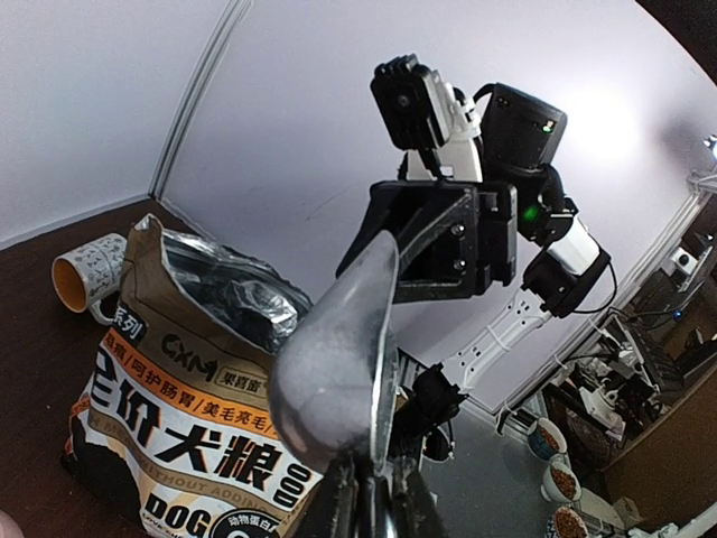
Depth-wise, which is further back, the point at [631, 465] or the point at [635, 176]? The point at [631, 465].
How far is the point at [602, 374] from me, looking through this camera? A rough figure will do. 1185 mm.
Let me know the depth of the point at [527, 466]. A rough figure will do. 749 mm.
